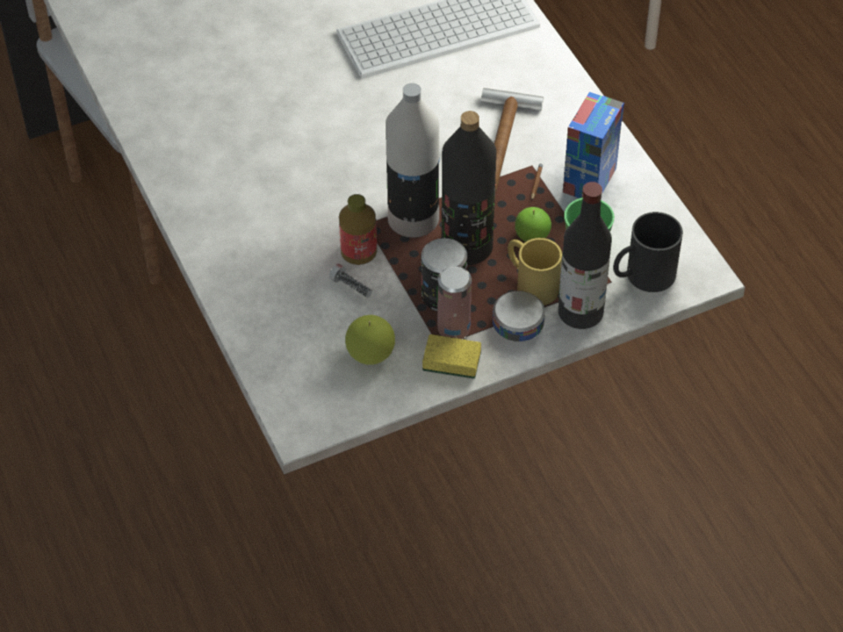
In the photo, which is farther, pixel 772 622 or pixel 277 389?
pixel 772 622

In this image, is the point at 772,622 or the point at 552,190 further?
the point at 772,622

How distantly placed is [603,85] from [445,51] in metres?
1.300

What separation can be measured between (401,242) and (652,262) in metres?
0.433

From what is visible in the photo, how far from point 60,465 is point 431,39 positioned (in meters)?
1.259

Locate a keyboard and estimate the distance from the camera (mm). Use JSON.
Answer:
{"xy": [432, 32], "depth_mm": 3587}

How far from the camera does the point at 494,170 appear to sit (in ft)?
10.219

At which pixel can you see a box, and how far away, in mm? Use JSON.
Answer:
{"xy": [592, 144], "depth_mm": 3233}

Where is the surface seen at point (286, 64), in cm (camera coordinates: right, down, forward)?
(-24.8, -46.3, 355.7)

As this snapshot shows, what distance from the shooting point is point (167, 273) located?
4.428 meters

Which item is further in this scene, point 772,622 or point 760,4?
point 760,4

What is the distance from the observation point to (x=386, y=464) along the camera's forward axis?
4101 mm

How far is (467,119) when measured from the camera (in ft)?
9.962

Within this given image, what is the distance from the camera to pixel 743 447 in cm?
412.4

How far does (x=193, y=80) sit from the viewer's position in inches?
139.10

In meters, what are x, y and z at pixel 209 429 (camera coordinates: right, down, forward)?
(-0.456, 0.245, 4.159)

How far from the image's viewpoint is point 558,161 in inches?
134.03

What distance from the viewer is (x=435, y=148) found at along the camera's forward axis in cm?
315.2

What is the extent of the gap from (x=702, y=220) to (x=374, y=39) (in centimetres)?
123.8
